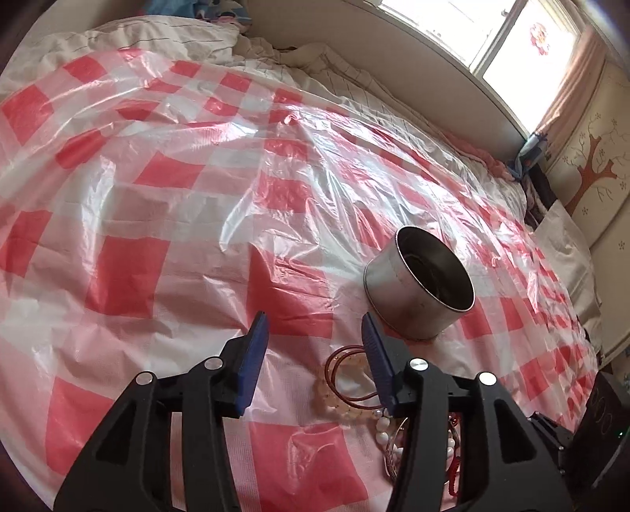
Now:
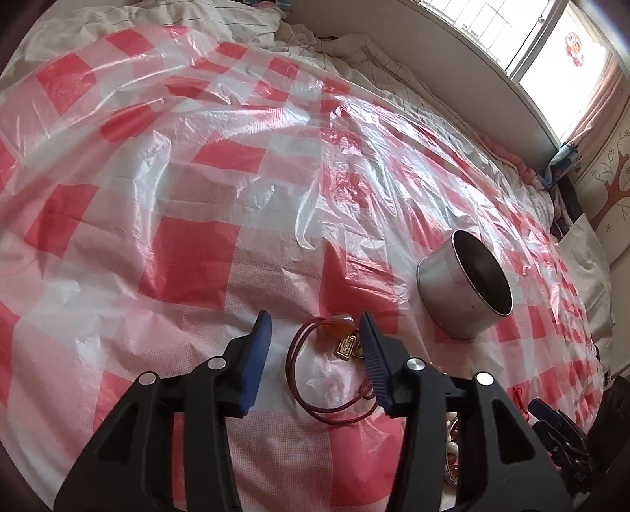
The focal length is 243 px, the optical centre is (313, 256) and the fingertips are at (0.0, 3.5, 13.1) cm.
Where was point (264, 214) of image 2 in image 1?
[192, 226]
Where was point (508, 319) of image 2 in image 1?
[474, 314]
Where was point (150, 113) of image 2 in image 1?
[100, 138]
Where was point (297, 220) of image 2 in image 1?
[224, 228]
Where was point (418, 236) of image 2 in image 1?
[367, 237]
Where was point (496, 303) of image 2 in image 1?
[456, 299]
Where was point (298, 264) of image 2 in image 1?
[220, 271]
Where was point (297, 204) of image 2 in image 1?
[226, 213]
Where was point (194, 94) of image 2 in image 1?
[143, 116]
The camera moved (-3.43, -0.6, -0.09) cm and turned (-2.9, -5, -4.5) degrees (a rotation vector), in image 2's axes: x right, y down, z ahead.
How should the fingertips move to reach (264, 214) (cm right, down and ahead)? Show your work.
Same point in image 1: (192, 226)
Lens distortion: too large to triangulate
Estimated depth ≈ 15.4 cm
Right of the camera = (x − centre x) × depth / focal length = (264 − 313) × 15.4 / 243 = -3.1 cm
Down from the camera = (y − centre y) × depth / focal length = (214 − 256) × 15.4 / 243 = -2.7 cm
Offset = (right, down, depth) − fingertips = (-3.1, -2.7, 15.4) − (0.0, 3.5, 13.1) = (-3.1, -6.2, 2.3) cm
Between the fingers? no
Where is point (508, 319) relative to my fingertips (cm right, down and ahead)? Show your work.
Same point in image 1: (474, 314)
Lens distortion: too large to triangulate
Estimated depth ≈ 22.0 cm
Right of the camera ≈ 24.0 cm
Down from the camera ≈ 7.7 cm
Offset = (right, down, depth) − fingertips = (24.0, 7.7, 22.0) − (0.0, 3.5, 13.1) = (24.0, 4.2, 8.9) cm
Between the fingers? no
